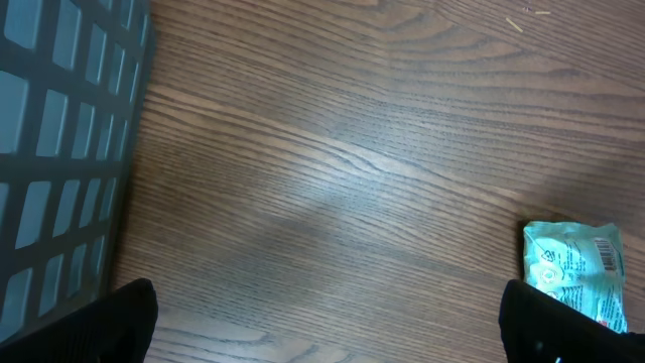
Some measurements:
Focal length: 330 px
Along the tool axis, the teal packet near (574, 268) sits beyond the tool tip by 12.2cm.
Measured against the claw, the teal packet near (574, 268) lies right.
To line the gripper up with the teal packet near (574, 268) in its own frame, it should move 19.1cm to the right and 9.4cm down.
